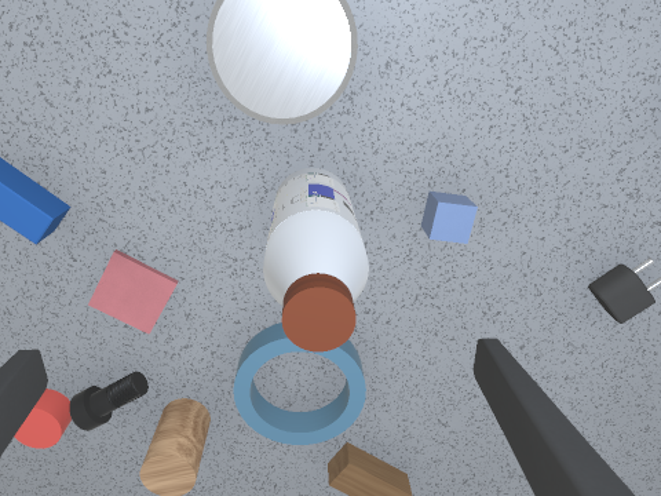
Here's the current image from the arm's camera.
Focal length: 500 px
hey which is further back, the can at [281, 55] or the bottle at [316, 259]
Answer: The can.
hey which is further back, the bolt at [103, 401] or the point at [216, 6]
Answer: The bolt at [103, 401].
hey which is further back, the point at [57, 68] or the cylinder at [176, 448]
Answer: The cylinder at [176, 448].
